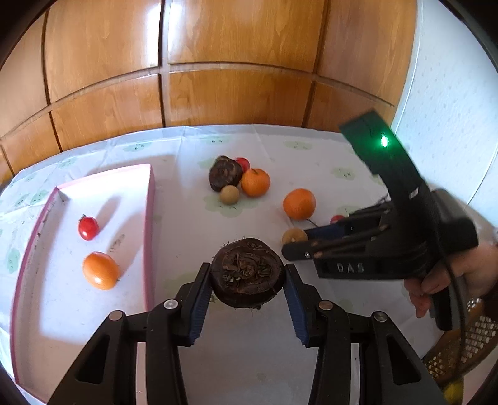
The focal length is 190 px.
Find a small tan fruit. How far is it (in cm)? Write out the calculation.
Location: (229, 194)
Edges: (219, 195), (239, 195)
Span in pixels = 239 - 219 = 20 px
Actual span ≈ 2.5 cm
Distance from the camera = focal length * actual span / span in pixels = 190 * 2.5 / 20 = 23.8 cm
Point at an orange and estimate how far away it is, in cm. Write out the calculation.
Location: (299, 203)
Edges: (282, 204), (315, 204)
Span in pixels = 315 - 282 = 33 px
Actual span ≈ 4.1 cm
Distance from the camera = focal length * actual span / span in pixels = 190 * 4.1 / 33 = 23.6 cm
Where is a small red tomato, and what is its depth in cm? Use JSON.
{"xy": [87, 225], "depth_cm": 16.4}
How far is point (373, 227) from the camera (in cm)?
15.9
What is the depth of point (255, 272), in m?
0.104
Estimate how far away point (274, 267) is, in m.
0.108
